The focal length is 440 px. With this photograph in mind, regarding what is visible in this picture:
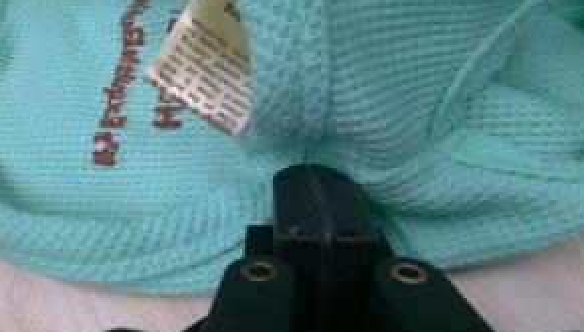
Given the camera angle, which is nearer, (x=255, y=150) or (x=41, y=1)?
(x=255, y=150)

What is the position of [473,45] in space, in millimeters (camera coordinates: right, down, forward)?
(38, -25, 95)

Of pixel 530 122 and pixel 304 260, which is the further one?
pixel 530 122

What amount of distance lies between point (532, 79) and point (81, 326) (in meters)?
0.127

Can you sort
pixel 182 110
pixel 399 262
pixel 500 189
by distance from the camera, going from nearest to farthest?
1. pixel 399 262
2. pixel 500 189
3. pixel 182 110

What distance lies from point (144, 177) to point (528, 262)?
0.087 m

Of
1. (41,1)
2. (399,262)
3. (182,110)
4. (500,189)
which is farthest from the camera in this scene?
(41,1)

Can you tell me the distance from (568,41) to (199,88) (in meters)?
0.091

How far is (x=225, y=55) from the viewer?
0.103m

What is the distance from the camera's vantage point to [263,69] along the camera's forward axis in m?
0.077

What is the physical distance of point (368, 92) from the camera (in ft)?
0.274

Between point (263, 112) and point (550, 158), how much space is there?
0.063 meters

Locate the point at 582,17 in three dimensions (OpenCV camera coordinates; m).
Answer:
(0.071, -0.036, 0.111)

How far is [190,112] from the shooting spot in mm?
112

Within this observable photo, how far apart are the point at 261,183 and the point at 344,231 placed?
0.031 m

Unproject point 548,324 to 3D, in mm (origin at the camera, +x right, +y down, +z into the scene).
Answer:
(58, 36, 103)

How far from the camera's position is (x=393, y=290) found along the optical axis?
0.064 m

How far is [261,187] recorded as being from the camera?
99mm

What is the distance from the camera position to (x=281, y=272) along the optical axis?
0.220ft

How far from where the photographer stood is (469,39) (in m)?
0.094

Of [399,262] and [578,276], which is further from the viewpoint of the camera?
[578,276]

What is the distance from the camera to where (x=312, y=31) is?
0.074m
